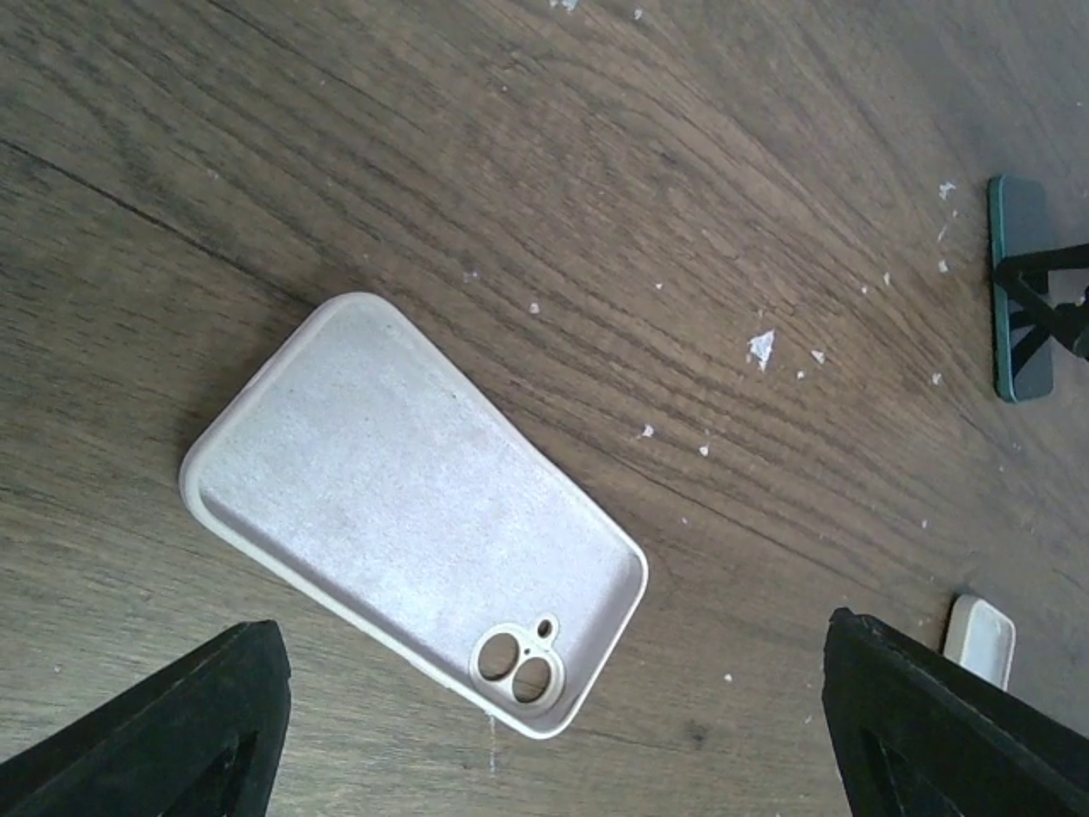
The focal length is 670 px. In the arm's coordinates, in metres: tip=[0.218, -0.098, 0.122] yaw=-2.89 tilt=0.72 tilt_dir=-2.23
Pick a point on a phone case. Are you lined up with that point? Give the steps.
Phone case: pixel (361, 468)
Spot straight below the gripper: (325, 533)
Error right in the picture ≈ 0.011 m
Error up in the picture ≈ 0.018 m
Picture right, in the arm's axes = (cos(yaw), sin(yaw)) = (cos(-2.89), sin(-2.89)) = (-0.969, -0.249)
Picture up, in the arm's axes = (-sin(yaw), cos(yaw)) = (0.249, -0.969)
Move = error right · picture right + error up · picture up = 0.011 · (-0.969, -0.249) + 0.018 · (0.249, -0.969) = (-0.006, -0.020) m
Goal = tip + move = (0.218, -0.098) + (-0.006, -0.020) = (0.212, -0.118) m
Distance to move = √((-0.006)² + (-0.020)²) = 0.021 m
Lined up (within 0.02 m)? 0.021 ≥ 0.02, so no
